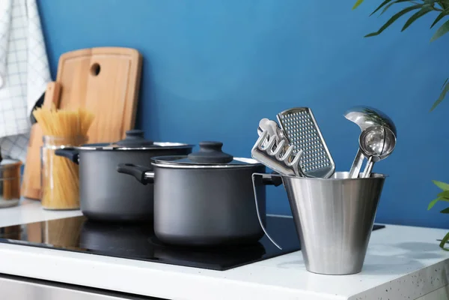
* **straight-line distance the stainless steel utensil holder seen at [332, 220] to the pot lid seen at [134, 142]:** 2.1ft
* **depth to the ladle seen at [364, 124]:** 5.1ft
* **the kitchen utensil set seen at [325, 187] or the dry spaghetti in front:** the kitchen utensil set
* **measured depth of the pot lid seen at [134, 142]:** 6.6ft
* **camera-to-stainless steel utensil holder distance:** 4.9ft
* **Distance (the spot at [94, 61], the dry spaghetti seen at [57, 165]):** 1.2ft
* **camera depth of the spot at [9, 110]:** 8.4ft
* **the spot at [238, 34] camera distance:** 7.4ft
